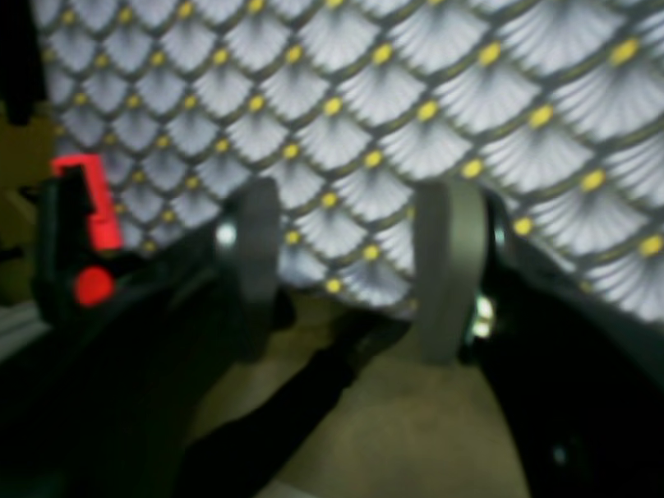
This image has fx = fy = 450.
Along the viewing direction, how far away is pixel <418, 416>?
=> Roughly 1196 mm from the viewpoint.
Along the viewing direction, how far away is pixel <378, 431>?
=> Roughly 1274 mm from the viewpoint.
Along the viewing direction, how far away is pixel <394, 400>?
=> Roughly 1220 mm from the viewpoint.
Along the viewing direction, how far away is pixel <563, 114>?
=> Roughly 138 mm from the viewpoint.
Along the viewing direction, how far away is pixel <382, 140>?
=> Roughly 170 mm from the viewpoint.
